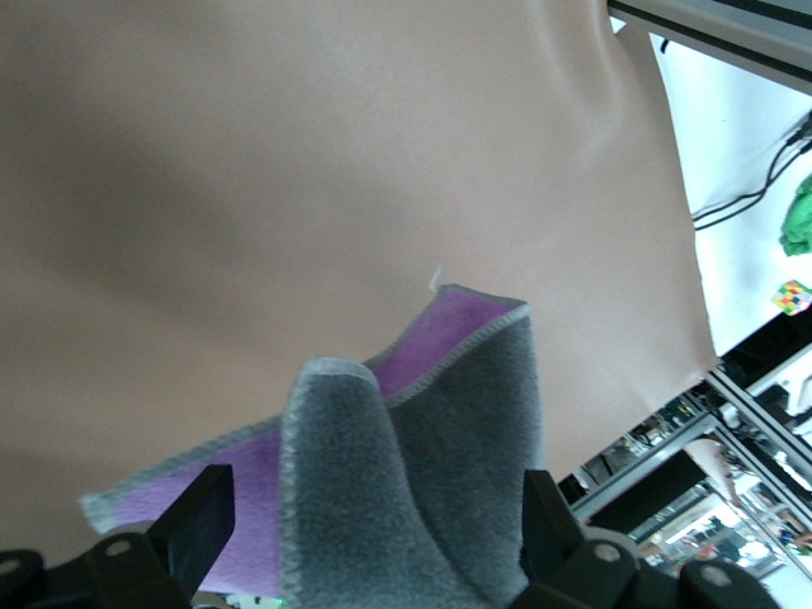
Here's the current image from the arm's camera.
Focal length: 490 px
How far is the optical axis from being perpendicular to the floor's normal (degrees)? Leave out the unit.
41
